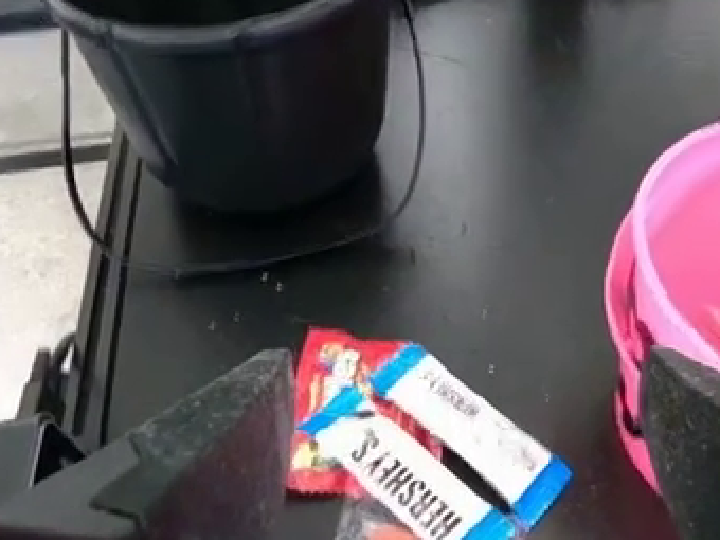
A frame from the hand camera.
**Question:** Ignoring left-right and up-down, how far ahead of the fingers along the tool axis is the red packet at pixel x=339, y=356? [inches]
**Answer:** Roughly 7.7 inches

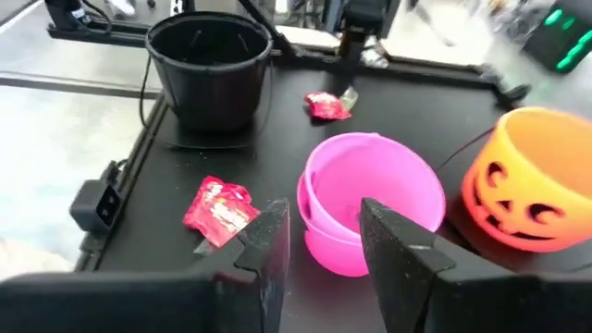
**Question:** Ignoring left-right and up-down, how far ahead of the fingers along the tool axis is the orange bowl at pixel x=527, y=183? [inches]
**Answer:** Roughly 8.5 inches

